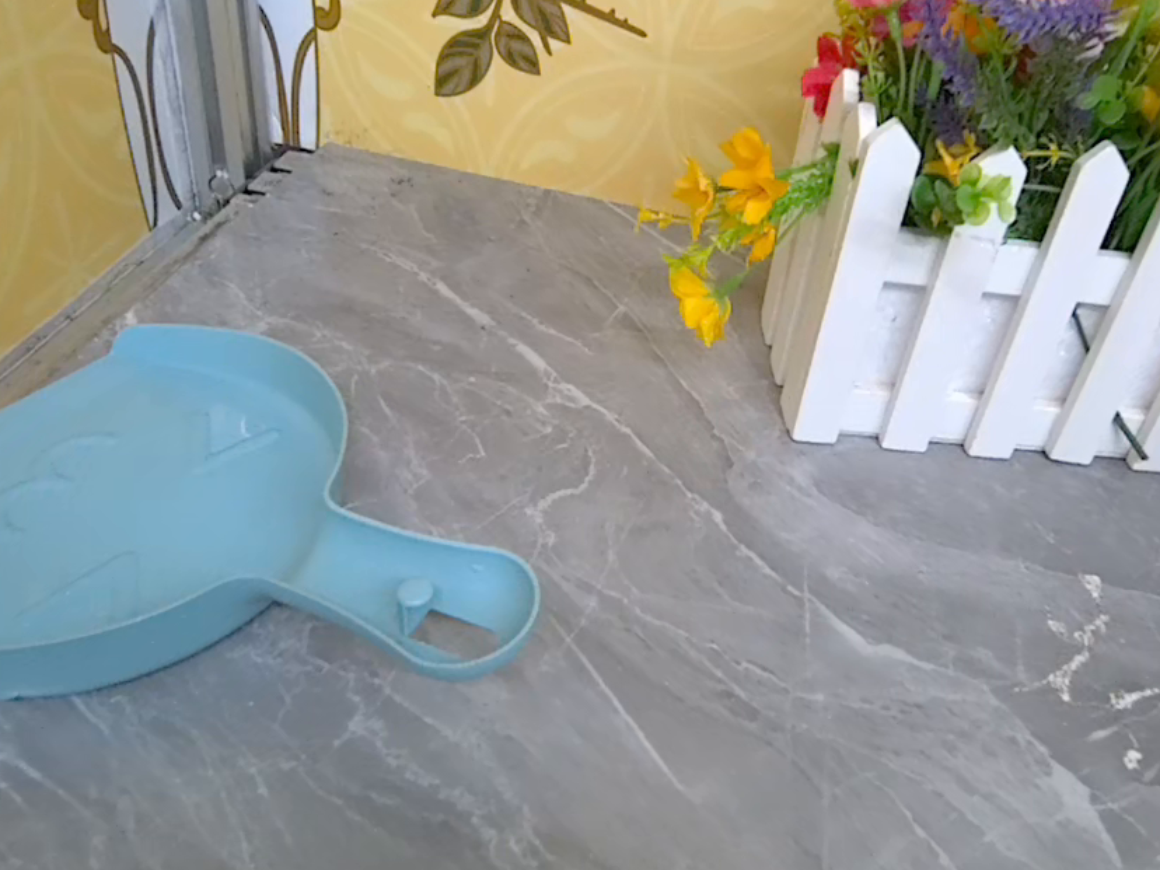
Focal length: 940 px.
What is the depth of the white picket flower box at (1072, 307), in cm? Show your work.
True size ≈ 11.9 cm
Endpoints: (1041, 448), (1109, 144)
Size in the image = √((1109 − 1041)² + (448 − 144)²) = 312 px
Depth = focal length × true size ÷ size in the image = 940 × 11.9 ÷ 312 = 35.9 cm
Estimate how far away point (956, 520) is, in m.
0.343
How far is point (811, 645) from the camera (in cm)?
28.6
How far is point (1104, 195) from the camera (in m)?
0.313
